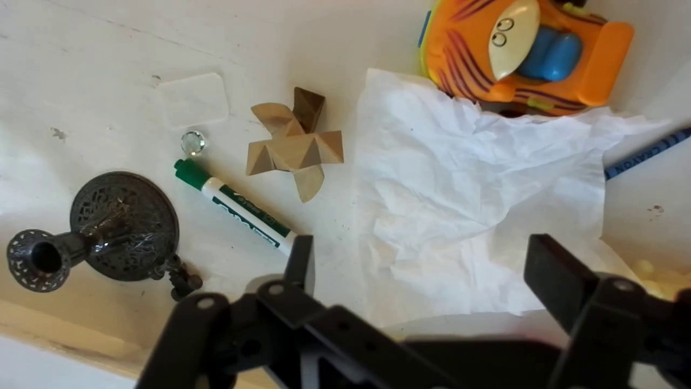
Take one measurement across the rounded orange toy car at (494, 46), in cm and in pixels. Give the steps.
Physical size ≈ 11.7 cm
Edges: (423, 33), (619, 69)
Size in the image = √((619 - 423)² + (69 - 33)²) = 199 px
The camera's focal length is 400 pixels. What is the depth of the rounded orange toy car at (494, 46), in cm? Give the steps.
Depth = focal length · physical size / size in the image = 400 · 11.7 / 199 = 23.5 cm
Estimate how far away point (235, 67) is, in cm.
30.4
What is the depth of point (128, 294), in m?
0.351
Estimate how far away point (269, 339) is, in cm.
11.5
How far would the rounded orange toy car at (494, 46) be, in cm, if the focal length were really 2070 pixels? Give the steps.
Depth = focal length · physical size / size in the image = 2070 · 11.7 / 199 = 121.7 cm
